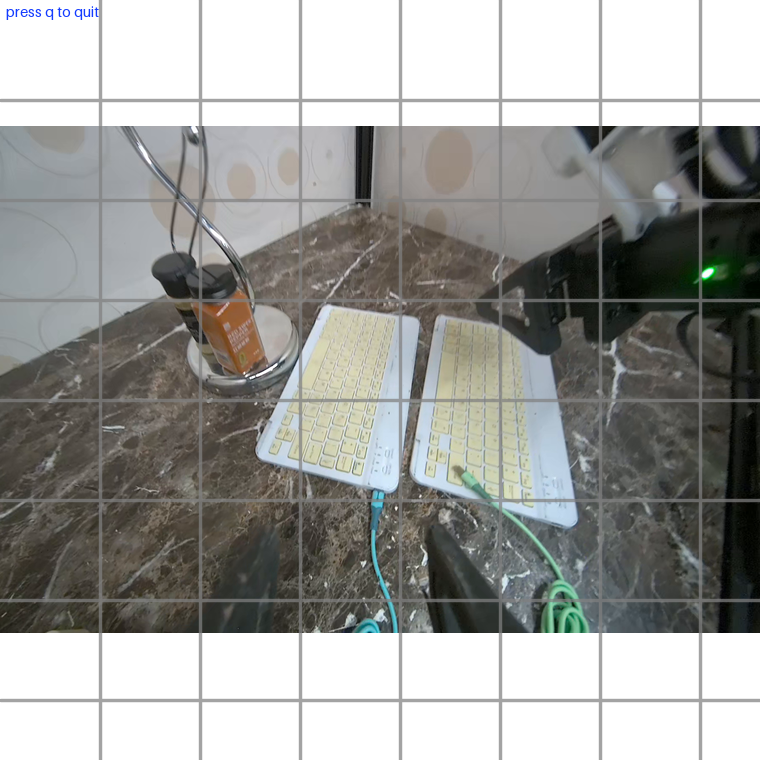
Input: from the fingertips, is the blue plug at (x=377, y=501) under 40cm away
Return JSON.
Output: {"value": true}
